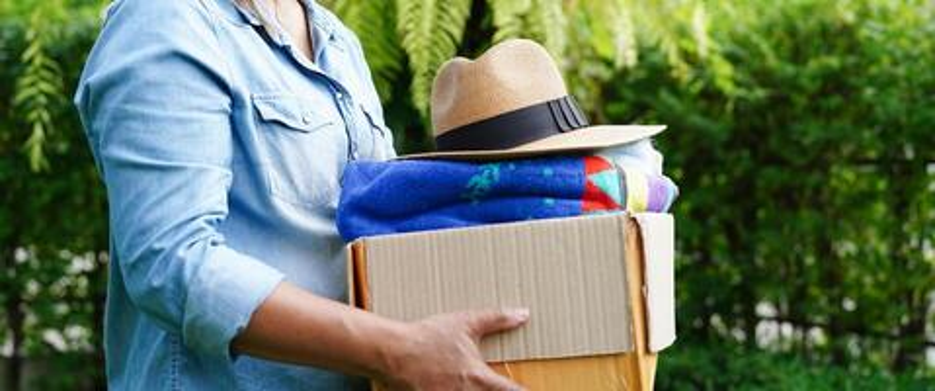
How much length does the cardboard box flap @ (514, 278) have in m? Answer in JSON.
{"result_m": 0.30}

Range to the hat brim @ (555, 143) in m? Answer in JSON.
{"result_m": 2.54}

Roughly how long would you say the folded blue clothing @ (490, 192) is in m? Answer in JSON.
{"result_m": 0.39}

how big is the hat brim @ (555, 143) lengthwise
Give it in m. Answer in JSON.
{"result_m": 0.32}

